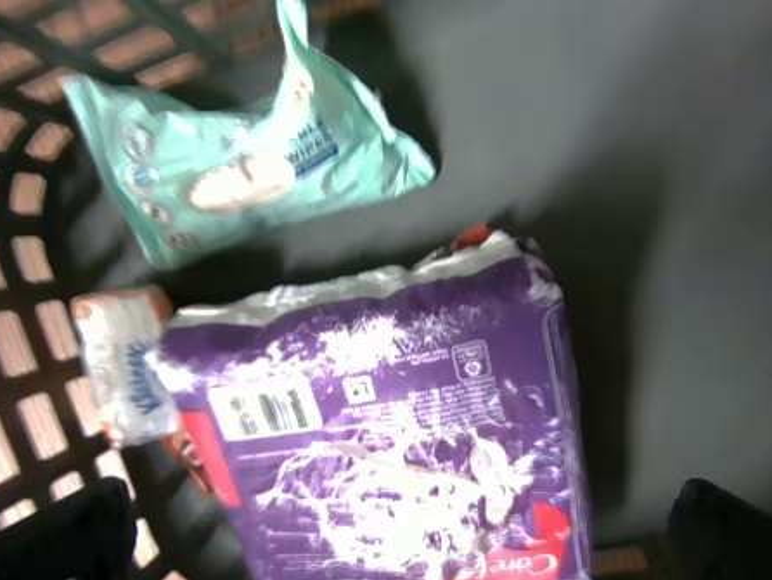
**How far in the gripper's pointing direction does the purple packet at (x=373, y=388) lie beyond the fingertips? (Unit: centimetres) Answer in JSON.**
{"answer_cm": 7.0}

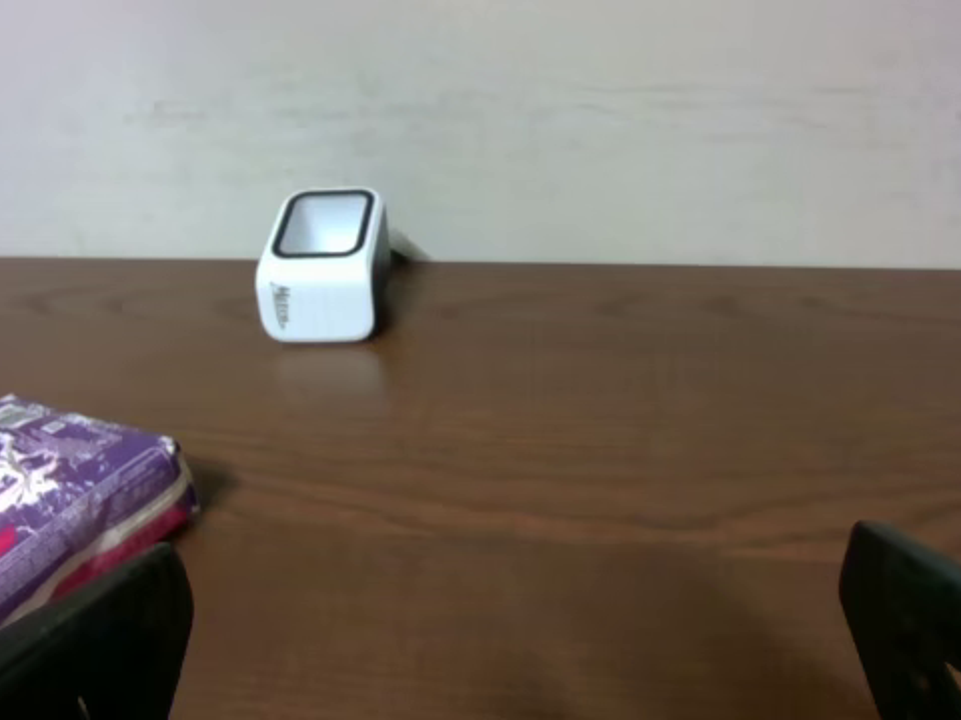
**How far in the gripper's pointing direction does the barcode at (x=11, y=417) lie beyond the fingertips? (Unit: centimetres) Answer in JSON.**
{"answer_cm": 21.7}

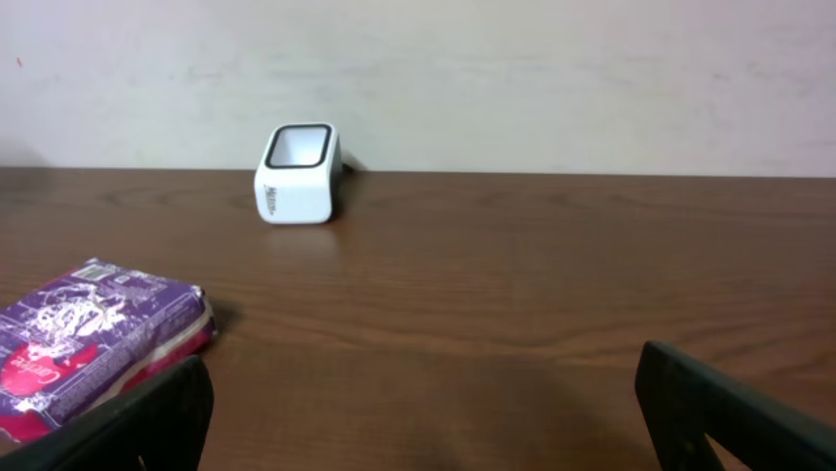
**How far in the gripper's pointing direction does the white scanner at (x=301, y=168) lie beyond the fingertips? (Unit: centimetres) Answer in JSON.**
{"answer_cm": 39.3}

